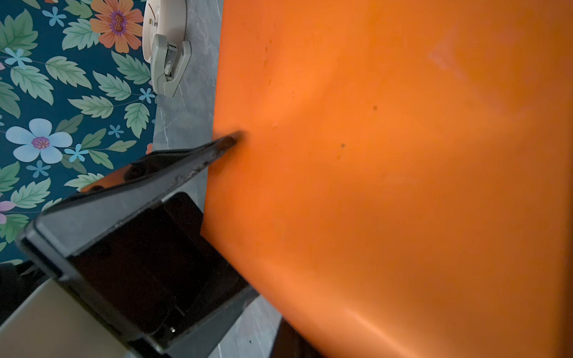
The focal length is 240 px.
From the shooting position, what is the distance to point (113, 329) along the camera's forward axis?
0.413ft

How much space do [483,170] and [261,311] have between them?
0.229 metres

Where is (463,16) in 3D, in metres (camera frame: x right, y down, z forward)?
(0.032, -0.027, 0.040)

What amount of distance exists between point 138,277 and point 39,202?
648 mm

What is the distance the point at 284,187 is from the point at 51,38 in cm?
65.6

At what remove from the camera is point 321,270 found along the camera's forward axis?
61 mm

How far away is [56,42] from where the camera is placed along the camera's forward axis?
47.9 centimetres

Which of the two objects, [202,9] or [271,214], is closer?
[271,214]

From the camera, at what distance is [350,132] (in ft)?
0.194

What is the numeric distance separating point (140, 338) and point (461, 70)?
0.160m

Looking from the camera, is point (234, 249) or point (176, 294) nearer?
point (234, 249)

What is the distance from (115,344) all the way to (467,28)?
0.178 m

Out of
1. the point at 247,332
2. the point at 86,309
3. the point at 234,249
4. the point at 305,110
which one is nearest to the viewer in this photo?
the point at 305,110

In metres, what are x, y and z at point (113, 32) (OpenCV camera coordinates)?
(-0.372, -0.296, 0.517)

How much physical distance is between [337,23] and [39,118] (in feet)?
2.270

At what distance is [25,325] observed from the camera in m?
0.106

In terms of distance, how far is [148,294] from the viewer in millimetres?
128

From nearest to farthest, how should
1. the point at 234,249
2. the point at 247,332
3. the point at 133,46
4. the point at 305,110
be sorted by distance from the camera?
the point at 305,110 < the point at 234,249 < the point at 247,332 < the point at 133,46

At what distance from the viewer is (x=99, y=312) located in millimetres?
122

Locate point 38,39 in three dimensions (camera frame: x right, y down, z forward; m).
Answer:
(-0.471, -0.250, 0.466)

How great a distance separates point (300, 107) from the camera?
0.074 m

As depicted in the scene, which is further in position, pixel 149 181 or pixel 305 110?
pixel 149 181

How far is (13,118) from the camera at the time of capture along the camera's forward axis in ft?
1.609
